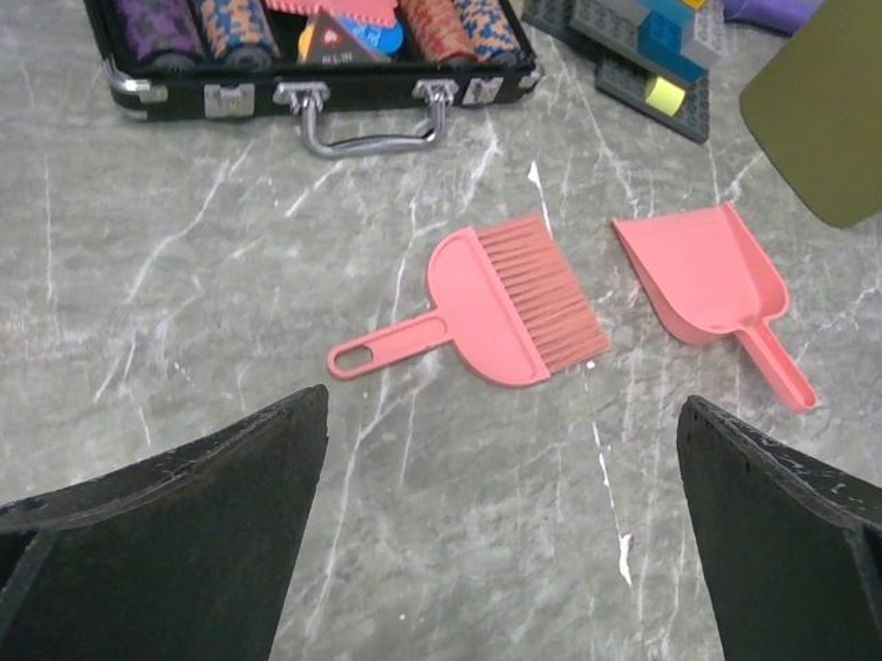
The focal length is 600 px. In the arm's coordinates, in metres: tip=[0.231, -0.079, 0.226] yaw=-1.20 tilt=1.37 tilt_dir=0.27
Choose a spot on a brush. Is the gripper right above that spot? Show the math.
Brush: at (513, 316)
Spot straight below the gripper: (343, 522)
Error right in the image: about 0.096 m
Error up in the image: about 0.147 m
Image right, in the arm's axes = (cos(yaw), sin(yaw)) = (cos(-1.20), sin(-1.20)) = (0.362, -0.932)
Image up, in the arm's axes = (-sin(yaw), cos(yaw)) = (0.932, 0.362)
Move = error right * image right + error up * image up = 0.096 * (0.362, -0.932) + 0.147 * (0.932, 0.362) = (0.172, -0.036) m
Goal = tip + move = (0.231, -0.079) + (0.172, -0.036) = (0.403, -0.115) m
Length of the move = sqrt(0.172^2 + (-0.036)^2) = 0.176 m
Lined up (within 0.02 m)? 0.176 >= 0.02, so no
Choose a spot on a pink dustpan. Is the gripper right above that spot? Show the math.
Pink dustpan: at (715, 289)
Spot straight below the gripper: (343, 522)
Error right in the image: about 0.289 m
Error up in the image: about 0.217 m
Image right, in the arm's axes = (cos(yaw), sin(yaw)) = (cos(-1.20), sin(-1.20)) = (0.362, -0.932)
Image up, in the arm's axes = (-sin(yaw), cos(yaw)) = (0.932, 0.362)
Move = error right * image right + error up * image up = 0.289 * (0.362, -0.932) + 0.217 * (0.932, 0.362) = (0.307, -0.191) m
Goal = tip + move = (0.231, -0.079) + (0.307, -0.191) = (0.538, -0.270) m
Length of the move = sqrt(0.307^2 + (-0.191)^2) = 0.362 m
Lined up (within 0.02 m)? 0.362 >= 0.02, so no
